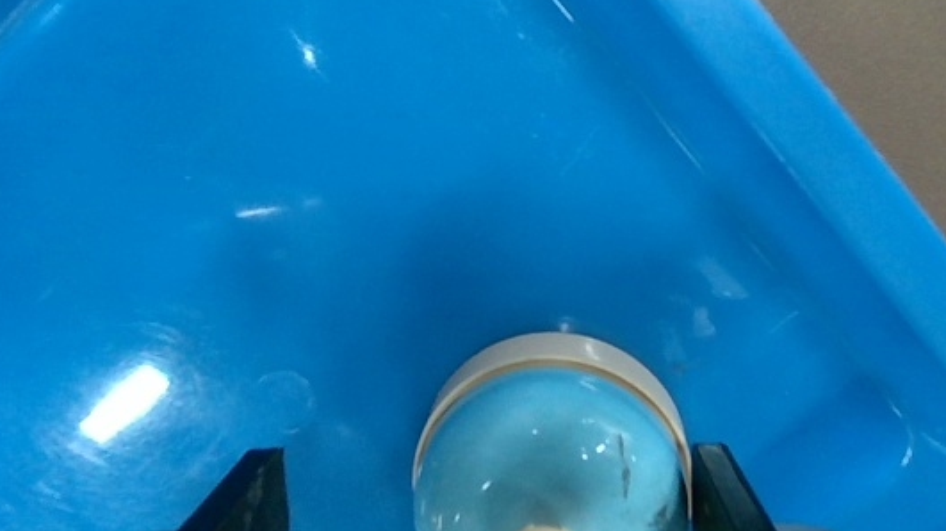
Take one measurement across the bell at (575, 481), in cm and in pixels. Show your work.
True size ≈ 5.9 cm
Opposite edges: (412, 481), (692, 481)
Apparent size = 692 − 412 = 280 px
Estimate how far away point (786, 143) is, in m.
0.12
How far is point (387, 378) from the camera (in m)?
0.17
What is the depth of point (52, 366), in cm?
17.2
